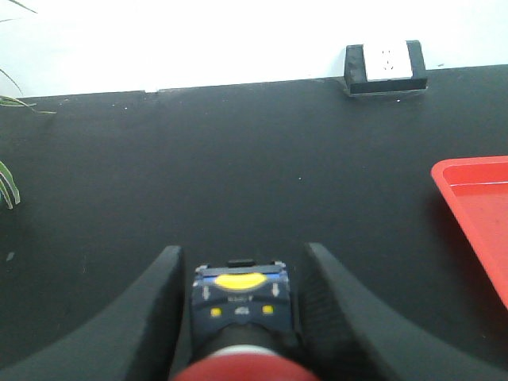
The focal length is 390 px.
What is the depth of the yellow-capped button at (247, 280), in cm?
10.1
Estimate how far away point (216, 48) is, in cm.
83.8
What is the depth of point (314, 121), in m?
0.727
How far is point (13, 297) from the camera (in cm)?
46.8
